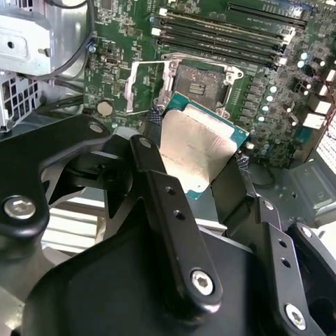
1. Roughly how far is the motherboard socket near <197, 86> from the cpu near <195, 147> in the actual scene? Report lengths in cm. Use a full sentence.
A straight line from the motherboard socket near <197, 86> to the cpu near <195, 147> would be 22.6 centimeters long.
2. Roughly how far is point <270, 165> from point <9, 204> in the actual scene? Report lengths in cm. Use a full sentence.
A straight line from point <270, 165> to point <9, 204> would be 39.0 centimeters long.
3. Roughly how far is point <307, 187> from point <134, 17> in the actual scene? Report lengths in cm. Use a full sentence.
A straight line from point <307, 187> to point <134, 17> would be 27.9 centimeters long.
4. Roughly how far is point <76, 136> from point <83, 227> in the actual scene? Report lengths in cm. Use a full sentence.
A straight line from point <76, 136> to point <83, 227> would be 47.2 centimeters long.
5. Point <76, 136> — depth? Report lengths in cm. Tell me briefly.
The camera is separated from point <76, 136> by 9.6 centimeters.
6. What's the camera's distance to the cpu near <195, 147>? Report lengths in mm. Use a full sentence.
The distance from the camera to the cpu near <195, 147> is 145 millimeters.
